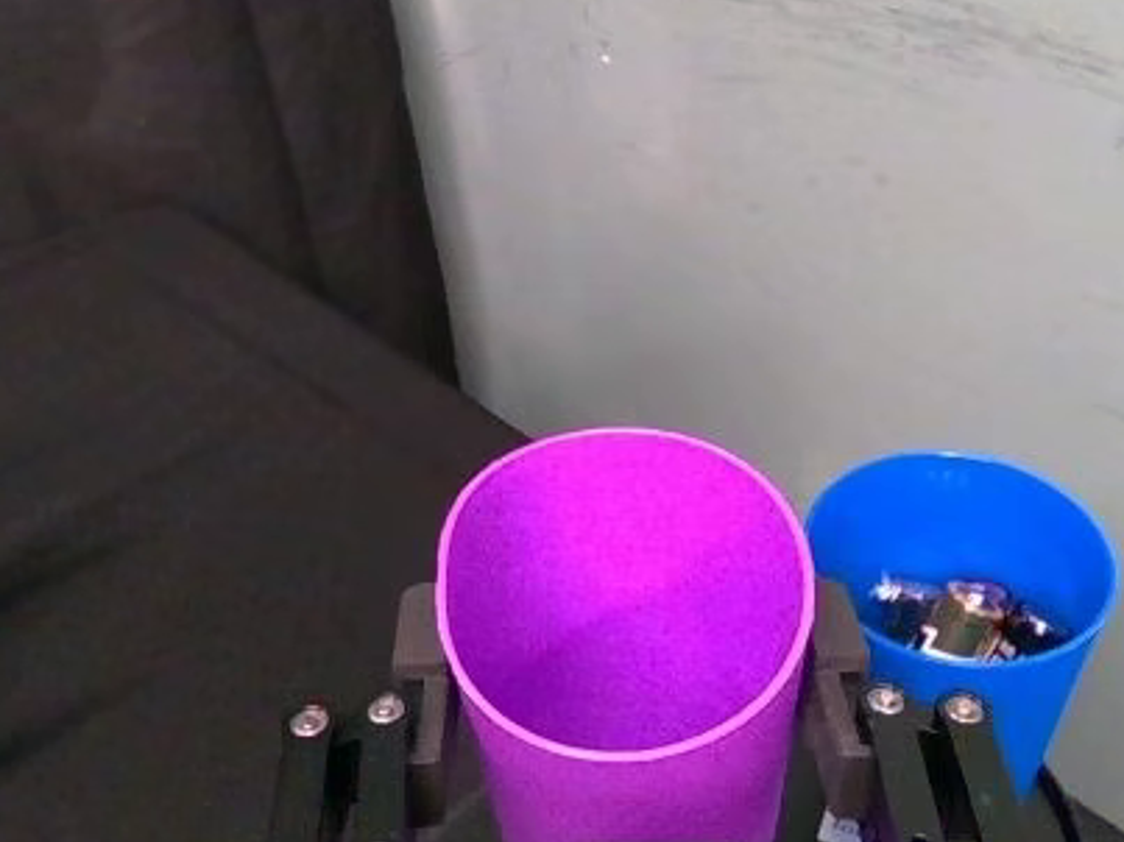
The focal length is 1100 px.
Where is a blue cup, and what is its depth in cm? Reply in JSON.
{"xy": [921, 514], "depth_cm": 26.4}
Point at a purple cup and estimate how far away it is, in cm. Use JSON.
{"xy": [623, 598], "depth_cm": 17.5}
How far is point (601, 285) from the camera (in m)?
0.954
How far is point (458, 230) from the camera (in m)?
1.110
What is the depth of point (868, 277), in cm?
69.8
